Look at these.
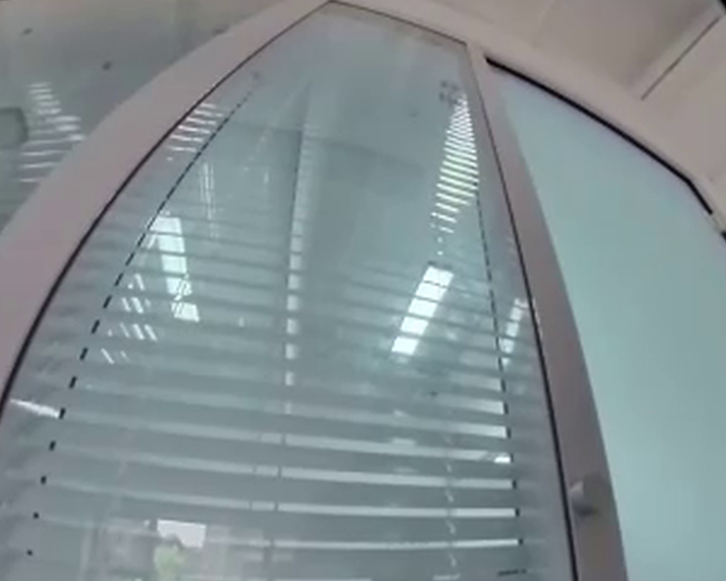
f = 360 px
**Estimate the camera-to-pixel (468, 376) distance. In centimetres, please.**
The z-distance from the camera to pixel (468, 376) is 28.0 centimetres.

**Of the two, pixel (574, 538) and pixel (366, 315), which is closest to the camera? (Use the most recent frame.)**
Between pixel (574, 538) and pixel (366, 315), the one more in the foreground is pixel (574, 538).

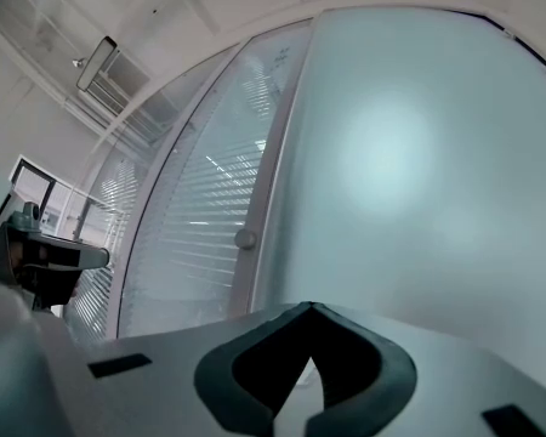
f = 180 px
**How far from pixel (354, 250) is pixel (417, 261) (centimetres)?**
The distance from pixel (417, 261) to pixel (354, 250) is 9.3 centimetres.

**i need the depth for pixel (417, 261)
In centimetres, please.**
Relative to the camera, pixel (417, 261) sits at a depth of 19.8 centimetres.

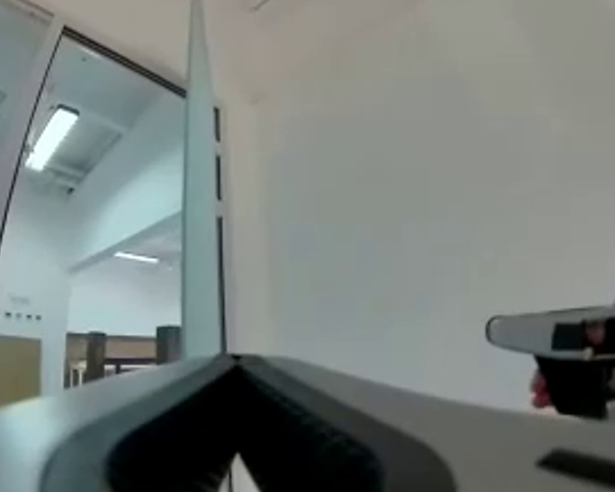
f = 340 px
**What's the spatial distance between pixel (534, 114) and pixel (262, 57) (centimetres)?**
As the crow flies, pixel (534, 114) to pixel (262, 57) is 171.3 centimetres.

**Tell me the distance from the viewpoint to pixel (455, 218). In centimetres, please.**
In this image, the depth of pixel (455, 218) is roughly 125.7 centimetres.

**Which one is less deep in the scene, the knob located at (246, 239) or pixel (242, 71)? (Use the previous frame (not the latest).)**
The knob located at (246, 239) and pixel (242, 71) differ in depth, and the closer of them is the knob located at (246, 239).

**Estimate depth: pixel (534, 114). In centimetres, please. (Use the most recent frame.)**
The distance from the camera to pixel (534, 114) is 112.2 centimetres.

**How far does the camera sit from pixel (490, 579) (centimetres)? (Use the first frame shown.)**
Pixel (490, 579) lies at roughly 17.7 centimetres from the camera.

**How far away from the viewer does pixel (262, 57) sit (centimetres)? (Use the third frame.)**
In camera coordinates, pixel (262, 57) has a depth of 209.6 centimetres.

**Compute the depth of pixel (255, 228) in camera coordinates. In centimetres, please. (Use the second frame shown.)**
Looking through the camera, pixel (255, 228) is about 28.5 centimetres away.

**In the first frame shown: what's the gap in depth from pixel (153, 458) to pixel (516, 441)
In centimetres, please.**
Behind pixel (153, 458), at a greater camera distance, sits pixel (516, 441), by 4.0 centimetres.

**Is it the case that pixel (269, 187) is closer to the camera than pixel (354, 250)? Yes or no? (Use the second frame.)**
no

